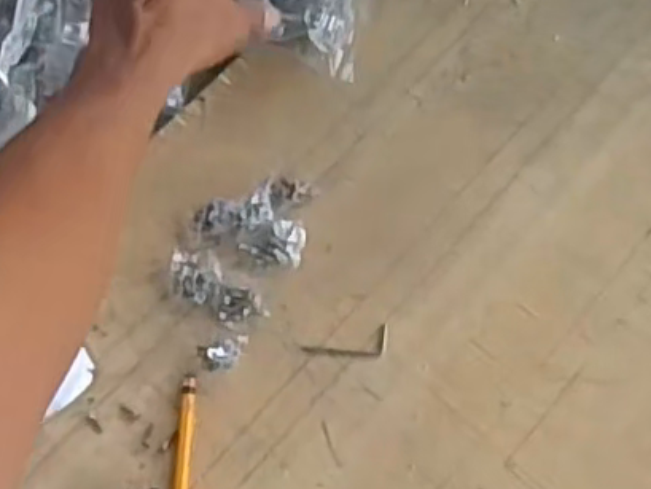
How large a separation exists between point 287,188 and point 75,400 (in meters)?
0.179

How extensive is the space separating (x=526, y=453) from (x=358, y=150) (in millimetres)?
218

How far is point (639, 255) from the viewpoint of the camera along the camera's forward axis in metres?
0.559

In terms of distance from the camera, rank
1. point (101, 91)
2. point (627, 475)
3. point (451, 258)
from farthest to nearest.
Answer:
point (451, 258) > point (627, 475) > point (101, 91)

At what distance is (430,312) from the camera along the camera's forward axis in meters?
0.559

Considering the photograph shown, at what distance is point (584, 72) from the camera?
607 millimetres

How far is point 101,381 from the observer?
0.563 meters

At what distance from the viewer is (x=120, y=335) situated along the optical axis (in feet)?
1.886

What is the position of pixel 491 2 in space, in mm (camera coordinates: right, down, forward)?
(118, -172, 633)

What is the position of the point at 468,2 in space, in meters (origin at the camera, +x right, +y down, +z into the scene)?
(0.102, -0.172, 0.634)

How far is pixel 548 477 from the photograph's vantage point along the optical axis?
0.519m

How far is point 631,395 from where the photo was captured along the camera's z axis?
0.532 meters

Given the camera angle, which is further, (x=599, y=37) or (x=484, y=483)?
(x=599, y=37)

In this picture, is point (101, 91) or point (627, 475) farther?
point (627, 475)

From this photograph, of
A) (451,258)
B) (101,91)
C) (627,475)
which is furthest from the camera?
(451,258)

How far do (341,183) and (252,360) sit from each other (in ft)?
0.415

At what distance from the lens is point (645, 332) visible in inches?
21.40

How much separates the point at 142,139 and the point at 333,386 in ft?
0.734

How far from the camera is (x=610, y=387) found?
0.534 m

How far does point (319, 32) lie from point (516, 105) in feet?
0.468

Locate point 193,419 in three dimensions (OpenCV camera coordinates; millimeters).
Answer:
(-77, 102, 547)

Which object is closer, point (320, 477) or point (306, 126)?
point (320, 477)

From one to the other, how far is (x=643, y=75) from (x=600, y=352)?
195mm
